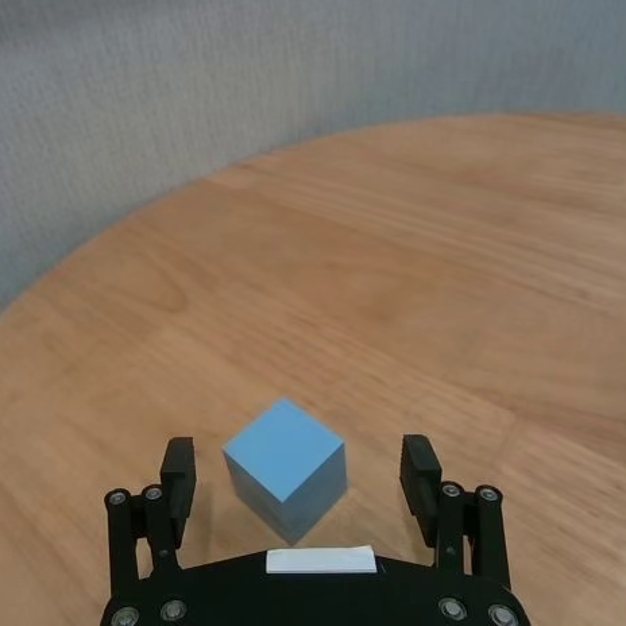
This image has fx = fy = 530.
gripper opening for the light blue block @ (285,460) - 4.1 centimetres
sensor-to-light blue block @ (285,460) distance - 17.3 centimetres
